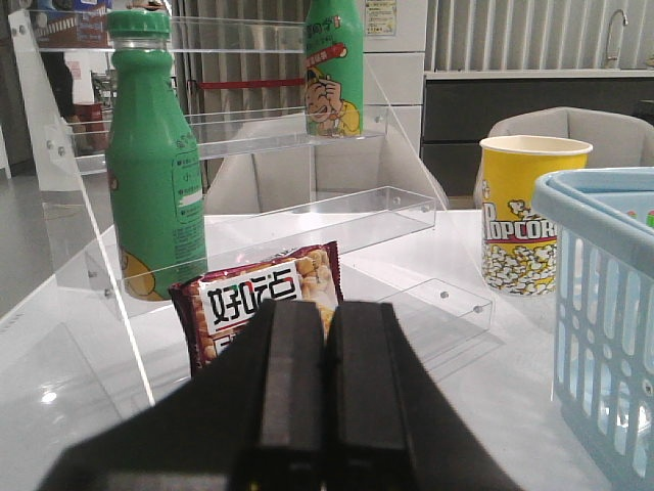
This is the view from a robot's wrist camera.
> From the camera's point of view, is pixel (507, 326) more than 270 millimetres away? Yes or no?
yes
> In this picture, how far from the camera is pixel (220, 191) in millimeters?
977 millimetres
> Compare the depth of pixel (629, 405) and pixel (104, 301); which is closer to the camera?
pixel (629, 405)
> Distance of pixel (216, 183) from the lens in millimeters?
978 millimetres
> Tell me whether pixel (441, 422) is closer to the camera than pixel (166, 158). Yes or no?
yes
